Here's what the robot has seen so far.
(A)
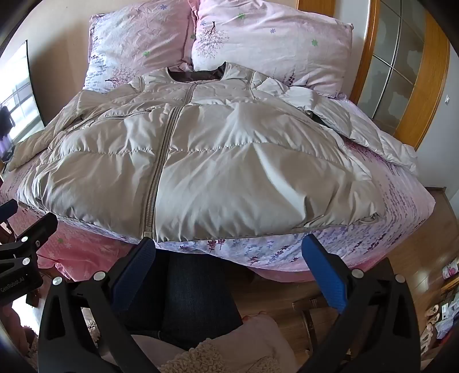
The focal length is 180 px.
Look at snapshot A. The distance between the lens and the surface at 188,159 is 16.2 cm.
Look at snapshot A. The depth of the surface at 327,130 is 24.6 cm.
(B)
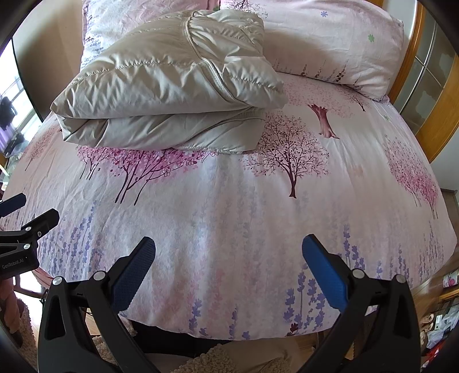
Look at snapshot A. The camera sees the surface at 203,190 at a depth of 13.7 cm.
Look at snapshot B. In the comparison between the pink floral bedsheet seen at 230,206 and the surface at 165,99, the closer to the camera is the surface at 165,99.
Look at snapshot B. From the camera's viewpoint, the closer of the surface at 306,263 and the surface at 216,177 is the surface at 306,263.
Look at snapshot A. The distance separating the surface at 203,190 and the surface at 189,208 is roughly 1.7 cm.
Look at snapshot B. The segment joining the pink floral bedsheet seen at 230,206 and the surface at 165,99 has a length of 12.1 cm.
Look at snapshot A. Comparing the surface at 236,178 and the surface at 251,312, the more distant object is the surface at 251,312.
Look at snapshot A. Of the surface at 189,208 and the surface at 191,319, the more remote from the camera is the surface at 191,319.
